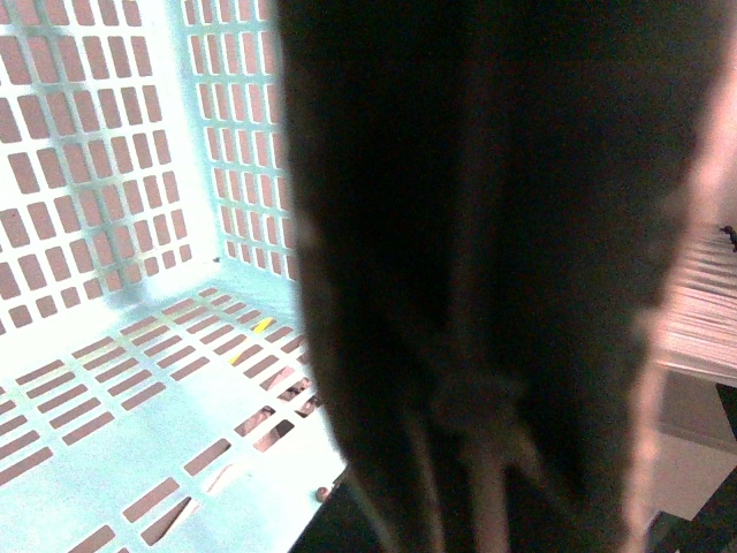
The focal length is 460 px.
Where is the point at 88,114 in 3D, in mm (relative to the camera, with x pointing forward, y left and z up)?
(258, 159, 96)

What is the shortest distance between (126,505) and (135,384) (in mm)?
74

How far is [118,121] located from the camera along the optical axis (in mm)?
272

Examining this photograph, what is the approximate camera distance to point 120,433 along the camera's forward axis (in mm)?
233

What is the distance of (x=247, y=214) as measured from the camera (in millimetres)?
316

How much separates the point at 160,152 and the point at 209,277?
93 mm

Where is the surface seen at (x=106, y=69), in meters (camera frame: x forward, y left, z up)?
(0.259, 0.149, 0.121)

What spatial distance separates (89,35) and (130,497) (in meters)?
0.239

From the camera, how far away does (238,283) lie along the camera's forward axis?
334mm

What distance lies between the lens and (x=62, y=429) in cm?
23.6

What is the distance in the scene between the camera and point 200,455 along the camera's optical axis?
0.730 ft

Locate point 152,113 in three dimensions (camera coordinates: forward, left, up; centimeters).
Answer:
(28.6, 13.5, 10.6)

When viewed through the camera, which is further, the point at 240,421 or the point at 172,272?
the point at 172,272

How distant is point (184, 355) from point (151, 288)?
7.3 centimetres

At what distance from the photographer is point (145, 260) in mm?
315

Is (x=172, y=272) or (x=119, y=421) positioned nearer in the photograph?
(x=119, y=421)

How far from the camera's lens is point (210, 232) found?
342mm

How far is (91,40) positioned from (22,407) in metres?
0.203

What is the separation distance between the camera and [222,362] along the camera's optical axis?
0.272 meters

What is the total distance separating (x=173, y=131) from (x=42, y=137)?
75 mm
